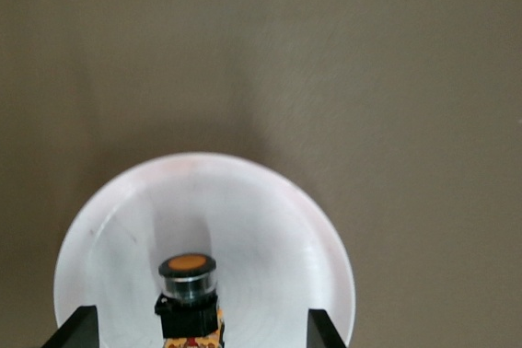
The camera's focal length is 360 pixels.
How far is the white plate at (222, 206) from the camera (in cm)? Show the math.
Real size ≈ 18.5 cm
Edges: (55, 279), (353, 279)
Size in pixels = 353 - 55 = 298 px
Distance from the camera = focal length * real size / size in pixels = 360 * 18.5 / 298 = 22.3 cm
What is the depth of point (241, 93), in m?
0.220
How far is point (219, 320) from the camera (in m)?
0.220
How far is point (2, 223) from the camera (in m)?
0.239
